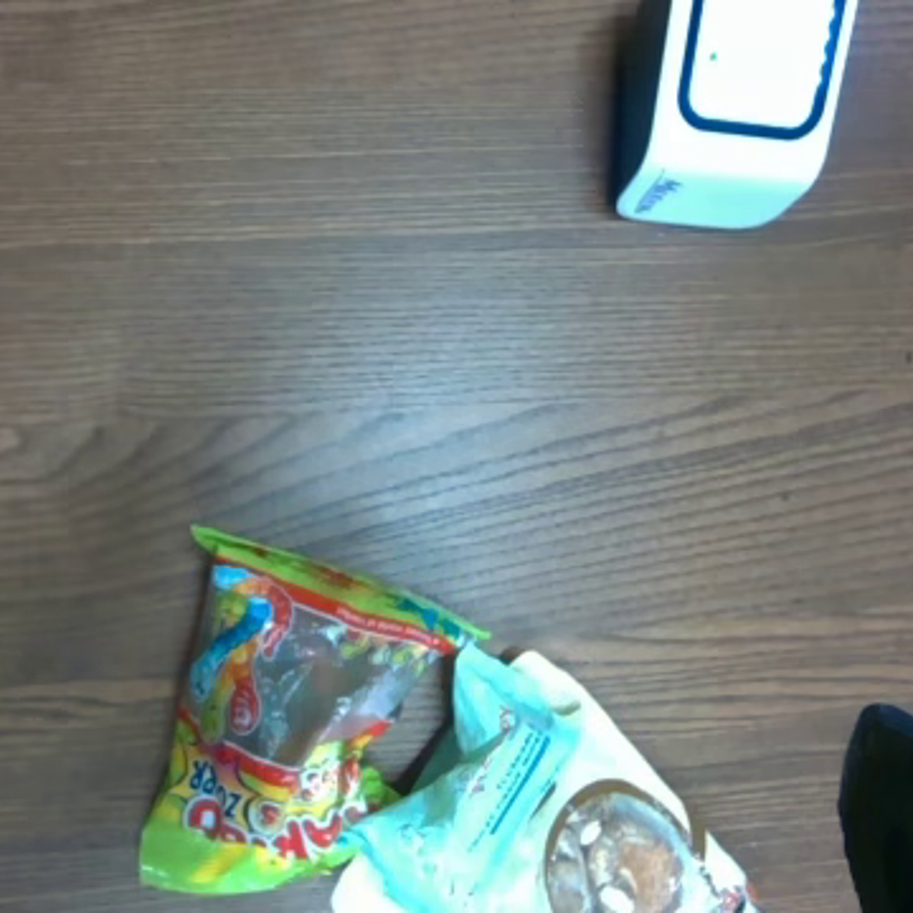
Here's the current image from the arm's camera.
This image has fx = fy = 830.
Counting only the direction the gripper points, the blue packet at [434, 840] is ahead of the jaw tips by 0.167 meters.
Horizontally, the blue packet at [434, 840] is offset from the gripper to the right.
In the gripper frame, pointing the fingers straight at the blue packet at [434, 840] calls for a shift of 0.016 meters right and 0.222 meters down.
